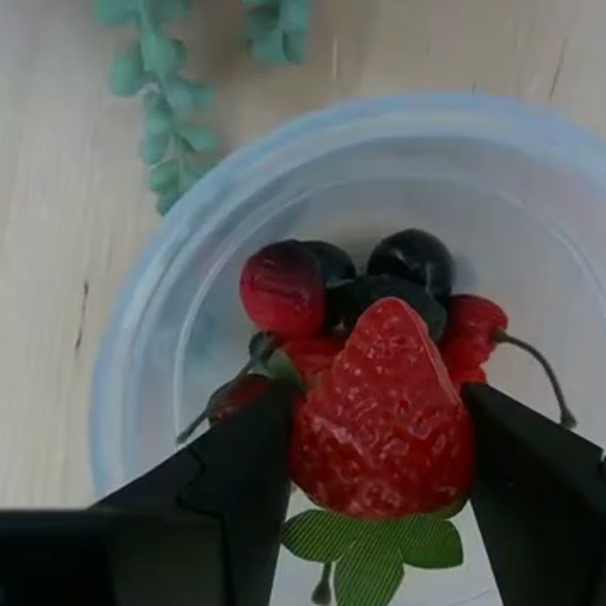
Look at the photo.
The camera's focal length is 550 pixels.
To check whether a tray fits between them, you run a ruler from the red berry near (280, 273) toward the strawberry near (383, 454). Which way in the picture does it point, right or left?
right
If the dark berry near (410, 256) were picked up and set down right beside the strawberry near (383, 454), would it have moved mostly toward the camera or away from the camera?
toward the camera
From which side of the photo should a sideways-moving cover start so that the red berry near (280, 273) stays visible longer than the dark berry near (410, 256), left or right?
right
